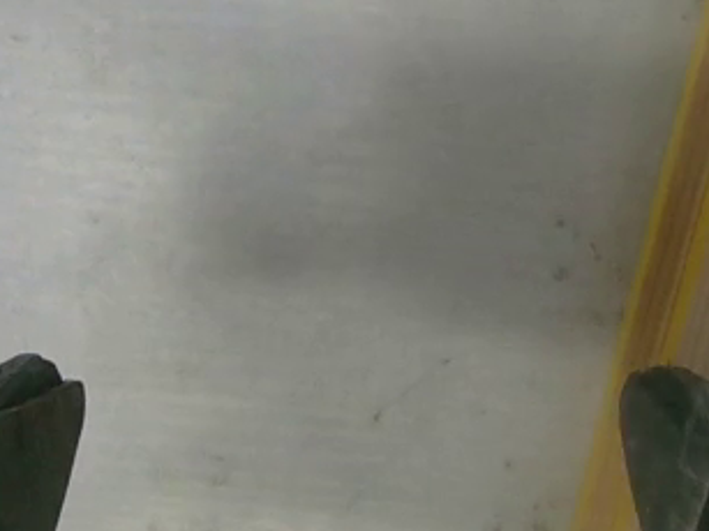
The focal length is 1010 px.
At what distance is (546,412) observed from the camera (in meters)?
0.180

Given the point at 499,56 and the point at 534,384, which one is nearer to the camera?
the point at 499,56

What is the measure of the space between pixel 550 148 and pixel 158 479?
0.103 meters

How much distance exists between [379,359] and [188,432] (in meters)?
0.043

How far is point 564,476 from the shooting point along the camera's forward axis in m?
0.185

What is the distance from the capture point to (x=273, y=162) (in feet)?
0.553

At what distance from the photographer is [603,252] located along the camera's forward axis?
166 mm

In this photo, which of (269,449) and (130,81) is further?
(269,449)

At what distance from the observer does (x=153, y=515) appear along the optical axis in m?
0.206

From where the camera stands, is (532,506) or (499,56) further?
(532,506)

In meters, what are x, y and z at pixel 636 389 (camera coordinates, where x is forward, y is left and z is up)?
(0.144, -0.040, -0.018)

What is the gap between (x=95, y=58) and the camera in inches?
6.55

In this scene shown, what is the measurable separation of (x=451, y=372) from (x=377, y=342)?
14mm

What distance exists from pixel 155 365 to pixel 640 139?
0.097m

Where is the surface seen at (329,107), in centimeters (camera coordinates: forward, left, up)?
(16.3, 0.4, 2.6)

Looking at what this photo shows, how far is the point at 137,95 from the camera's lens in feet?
0.551

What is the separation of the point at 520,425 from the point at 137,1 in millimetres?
99

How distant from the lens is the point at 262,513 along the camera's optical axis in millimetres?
201

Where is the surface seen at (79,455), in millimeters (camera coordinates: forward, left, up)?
(203, 55, -38)

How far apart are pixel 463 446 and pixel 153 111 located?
82 mm

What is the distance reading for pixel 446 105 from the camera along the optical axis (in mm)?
159
